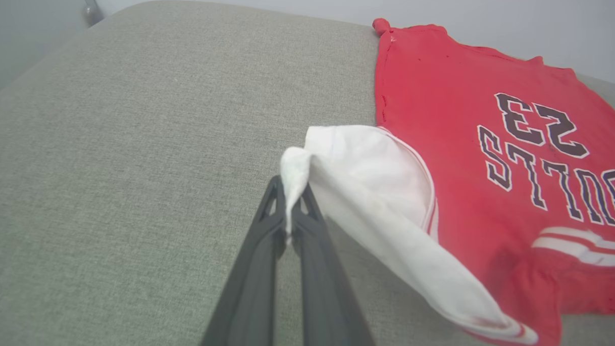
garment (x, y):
(483, 116)
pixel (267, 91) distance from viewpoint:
24.7 centimeters
